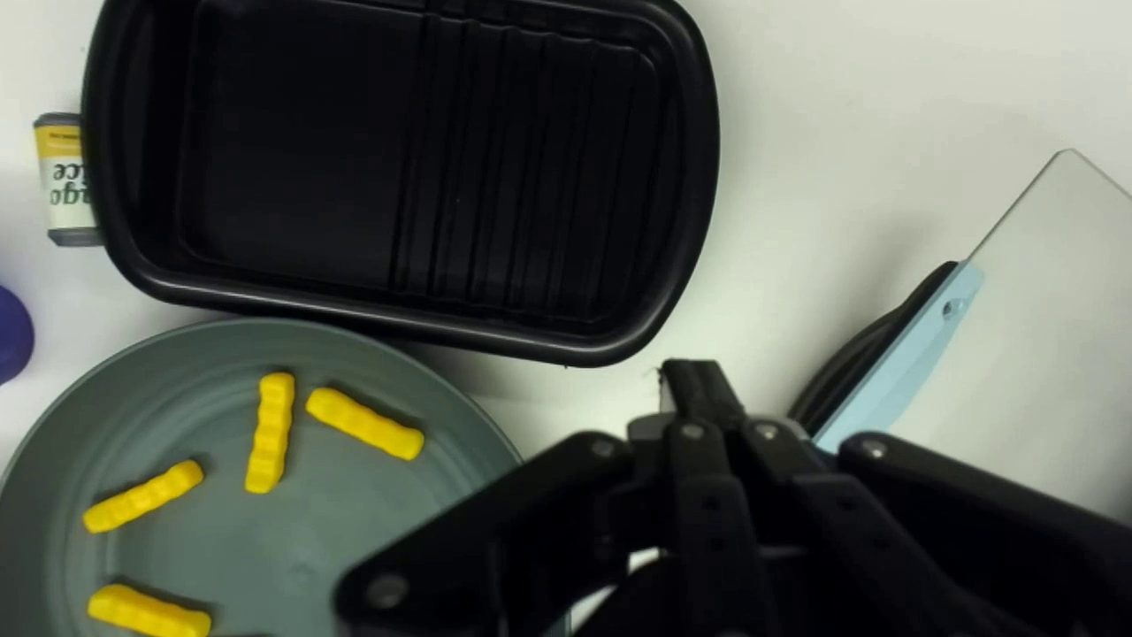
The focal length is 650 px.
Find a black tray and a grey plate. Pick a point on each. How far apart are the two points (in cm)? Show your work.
Black tray: pixel (402, 169), depth ≈ 29.4 cm
Grey plate: pixel (249, 554), depth ≈ 30.9 cm
Offset across the image ≈ 19.5 cm
Depth offset = 30.9 − 29.4 = 1.5 cm
Total distance = √(offset across the image² + depth offset²) = √(19.5² + 1.5²) = 19.6 cm
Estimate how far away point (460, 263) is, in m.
0.296
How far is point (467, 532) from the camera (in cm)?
9.8
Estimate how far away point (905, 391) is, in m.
0.257
